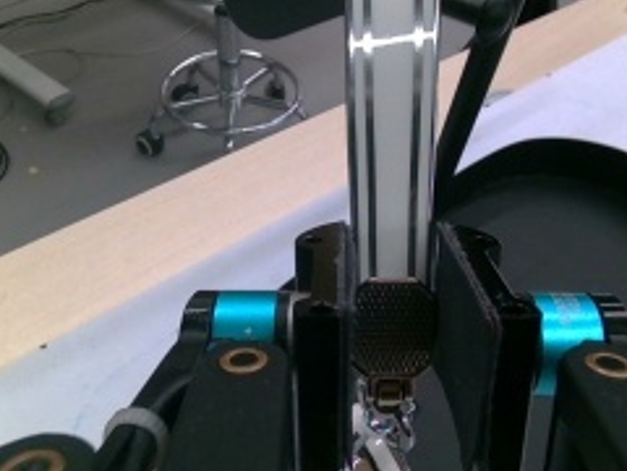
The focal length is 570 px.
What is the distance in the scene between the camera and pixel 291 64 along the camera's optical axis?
168.4 cm

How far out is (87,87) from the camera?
5.118ft

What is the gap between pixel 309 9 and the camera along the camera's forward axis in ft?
0.397

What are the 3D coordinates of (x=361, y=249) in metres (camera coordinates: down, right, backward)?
(0.002, 0.008, -0.093)

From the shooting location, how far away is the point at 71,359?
0.255 metres

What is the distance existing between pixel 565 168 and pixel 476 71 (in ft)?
0.537

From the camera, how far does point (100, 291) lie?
0.304 metres

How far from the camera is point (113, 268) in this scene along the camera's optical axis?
31.4 cm

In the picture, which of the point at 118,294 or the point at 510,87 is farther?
the point at 510,87

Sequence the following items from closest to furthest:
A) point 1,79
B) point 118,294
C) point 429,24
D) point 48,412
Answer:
point 429,24 → point 48,412 → point 118,294 → point 1,79

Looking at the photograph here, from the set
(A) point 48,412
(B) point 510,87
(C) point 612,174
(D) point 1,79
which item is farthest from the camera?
(D) point 1,79

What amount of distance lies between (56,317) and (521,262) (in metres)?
0.246

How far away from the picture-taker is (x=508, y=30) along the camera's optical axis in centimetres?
20.4

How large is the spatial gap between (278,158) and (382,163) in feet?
0.981

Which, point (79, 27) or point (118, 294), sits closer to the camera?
point (118, 294)

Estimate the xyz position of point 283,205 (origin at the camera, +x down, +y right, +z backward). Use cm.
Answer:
(-1.8, -1.8, -35.3)

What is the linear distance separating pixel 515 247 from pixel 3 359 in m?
0.270

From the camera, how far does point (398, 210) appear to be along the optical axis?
9.3 centimetres

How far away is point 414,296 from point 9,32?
1.975 meters

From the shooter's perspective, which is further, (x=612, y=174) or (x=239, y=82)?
(x=239, y=82)

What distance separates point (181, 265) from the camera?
0.317m

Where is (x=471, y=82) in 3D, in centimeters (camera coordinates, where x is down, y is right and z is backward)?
(-6.0, 6.2, -22.1)

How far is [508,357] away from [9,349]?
271 millimetres
